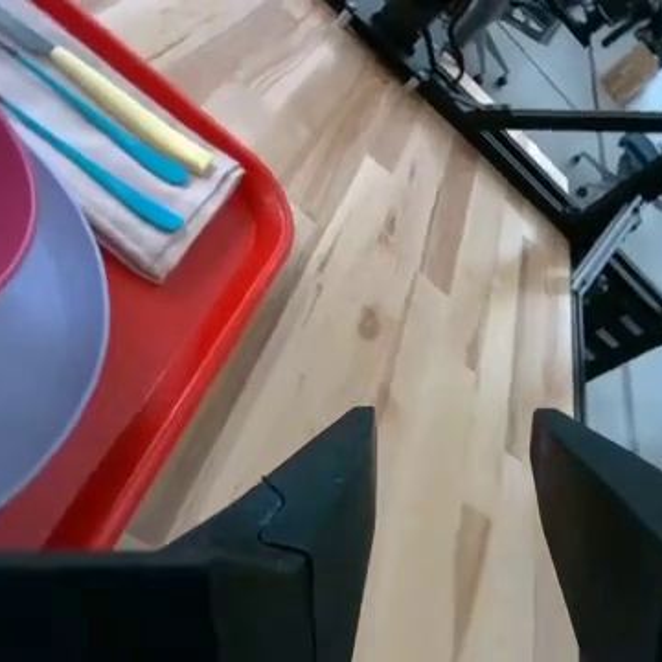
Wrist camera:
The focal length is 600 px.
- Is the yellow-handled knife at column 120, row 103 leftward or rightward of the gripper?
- left
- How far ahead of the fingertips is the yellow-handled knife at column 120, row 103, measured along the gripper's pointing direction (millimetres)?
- 315 millimetres
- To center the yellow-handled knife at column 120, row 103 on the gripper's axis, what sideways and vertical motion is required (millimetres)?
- 198 millimetres to the left; 66 millimetres up
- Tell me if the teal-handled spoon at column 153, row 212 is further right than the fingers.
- nope
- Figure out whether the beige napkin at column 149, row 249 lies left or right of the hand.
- left
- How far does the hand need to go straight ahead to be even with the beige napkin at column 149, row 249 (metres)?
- 0.243 metres
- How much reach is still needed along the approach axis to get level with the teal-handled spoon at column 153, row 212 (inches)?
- 10.3 inches
